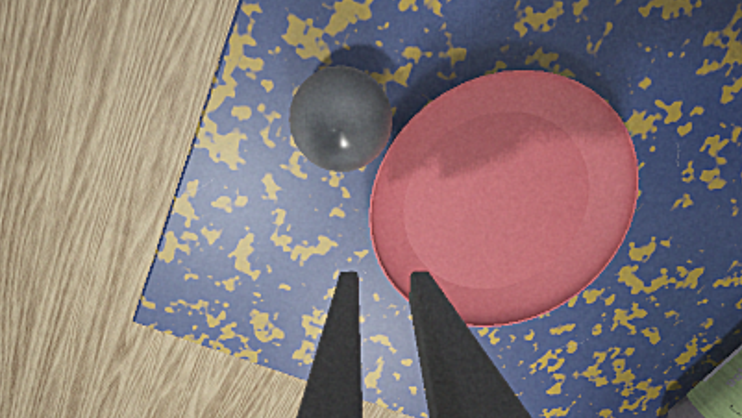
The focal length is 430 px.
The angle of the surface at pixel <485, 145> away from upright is 90 degrees.
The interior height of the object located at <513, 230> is 10 mm.
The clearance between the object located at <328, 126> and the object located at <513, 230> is 6 mm.
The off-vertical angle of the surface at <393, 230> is 69 degrees.
